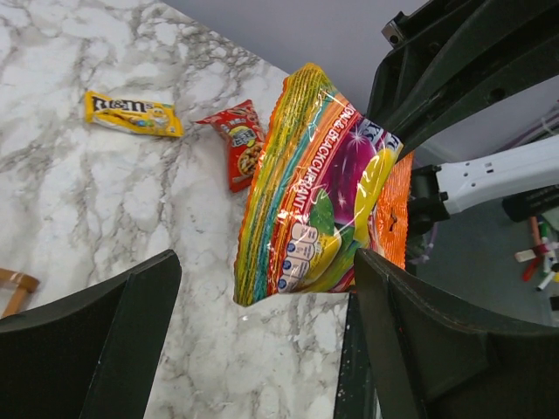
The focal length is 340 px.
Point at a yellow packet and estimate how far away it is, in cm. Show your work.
Position in the image: (138, 117)
Edge pixels: (130, 131), (136, 100)
Apparent size = √((136 − 130)² + (131 − 100)²) = 32 px
True size ≈ 4.7 cm
Depth = focal length × true size ÷ apparent size = 340 × 4.7 ÷ 32 = 49.9 cm
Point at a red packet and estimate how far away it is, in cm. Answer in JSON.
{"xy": [238, 126], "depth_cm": 50.8}
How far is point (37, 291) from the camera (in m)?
0.363
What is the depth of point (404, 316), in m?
0.090
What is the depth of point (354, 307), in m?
0.528
